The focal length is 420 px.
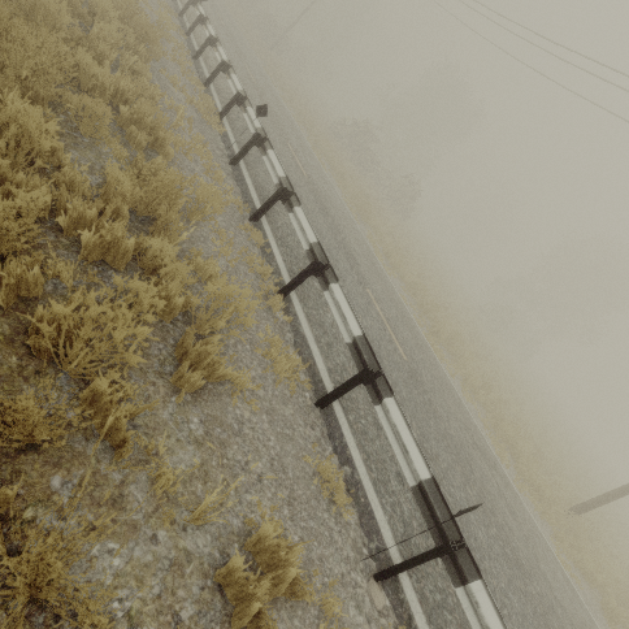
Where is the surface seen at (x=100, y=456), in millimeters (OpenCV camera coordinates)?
(-1476, 982, 2814)

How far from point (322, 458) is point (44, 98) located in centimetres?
540

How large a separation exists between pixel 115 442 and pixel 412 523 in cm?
386

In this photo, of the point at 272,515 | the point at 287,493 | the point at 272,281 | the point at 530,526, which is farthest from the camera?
the point at 530,526

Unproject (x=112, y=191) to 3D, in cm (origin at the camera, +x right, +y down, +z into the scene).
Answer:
(-219, -133, 447)

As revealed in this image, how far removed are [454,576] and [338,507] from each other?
128 cm

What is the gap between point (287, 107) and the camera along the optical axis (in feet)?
80.3

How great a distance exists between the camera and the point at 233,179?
854cm

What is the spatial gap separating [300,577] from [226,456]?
1192 millimetres

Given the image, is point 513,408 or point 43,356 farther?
point 513,408

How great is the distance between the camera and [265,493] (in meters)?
3.81

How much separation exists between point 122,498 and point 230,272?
12.2 feet

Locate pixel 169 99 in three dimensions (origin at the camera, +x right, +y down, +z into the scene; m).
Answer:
(-3.02, -4.47, 8.65)

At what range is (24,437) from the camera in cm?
250

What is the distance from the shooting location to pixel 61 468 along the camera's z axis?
2.59m

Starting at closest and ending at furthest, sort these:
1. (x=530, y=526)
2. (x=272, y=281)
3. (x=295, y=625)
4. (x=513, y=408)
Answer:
(x=295, y=625), (x=272, y=281), (x=530, y=526), (x=513, y=408)

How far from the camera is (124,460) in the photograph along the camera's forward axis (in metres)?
2.92

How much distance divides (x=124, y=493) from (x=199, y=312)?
2.34 m

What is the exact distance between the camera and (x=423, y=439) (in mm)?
7047

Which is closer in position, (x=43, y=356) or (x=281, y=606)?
(x=43, y=356)

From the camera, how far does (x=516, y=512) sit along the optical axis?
880cm

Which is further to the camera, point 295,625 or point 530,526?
point 530,526

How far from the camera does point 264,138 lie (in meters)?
8.83
